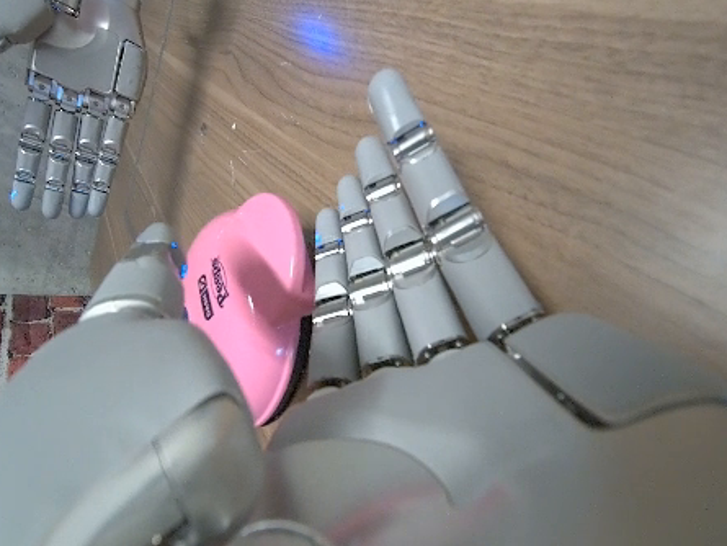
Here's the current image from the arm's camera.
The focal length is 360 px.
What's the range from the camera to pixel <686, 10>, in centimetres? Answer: About 12.6 centimetres
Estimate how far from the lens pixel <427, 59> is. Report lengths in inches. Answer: About 7.7 inches
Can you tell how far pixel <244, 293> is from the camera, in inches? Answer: About 6.9 inches
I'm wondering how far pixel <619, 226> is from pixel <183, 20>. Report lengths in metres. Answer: About 0.588 metres
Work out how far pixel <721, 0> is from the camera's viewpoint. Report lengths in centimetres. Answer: About 12.1 centimetres
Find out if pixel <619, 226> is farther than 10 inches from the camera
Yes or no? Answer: No
